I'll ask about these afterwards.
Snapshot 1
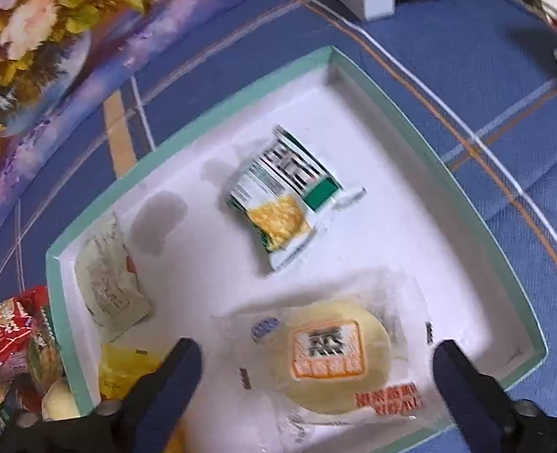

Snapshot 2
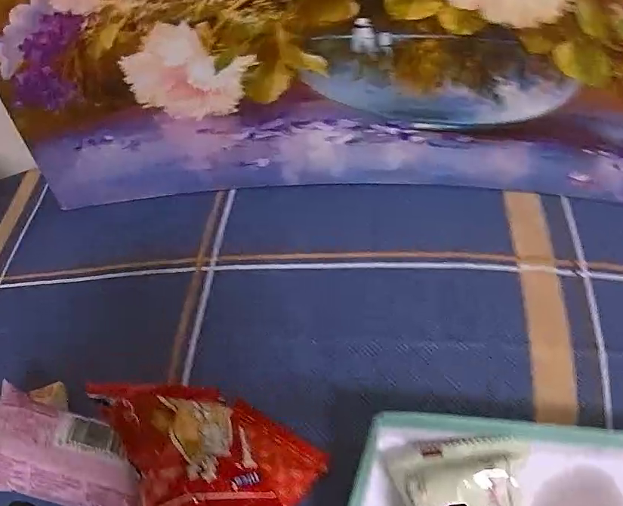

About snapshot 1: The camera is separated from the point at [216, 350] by 18.6 centimetres.
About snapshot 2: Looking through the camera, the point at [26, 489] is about 17.6 centimetres away.
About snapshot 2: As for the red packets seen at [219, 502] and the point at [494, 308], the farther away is the point at [494, 308].
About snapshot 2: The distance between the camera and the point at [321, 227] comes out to 29.8 centimetres.
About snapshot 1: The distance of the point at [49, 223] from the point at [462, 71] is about 41.5 centimetres.
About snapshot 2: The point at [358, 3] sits 23.4 centimetres from the camera.
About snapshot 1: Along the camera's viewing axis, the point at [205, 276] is 20.3 centimetres out.
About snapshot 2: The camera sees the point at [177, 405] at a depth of 17.9 centimetres.
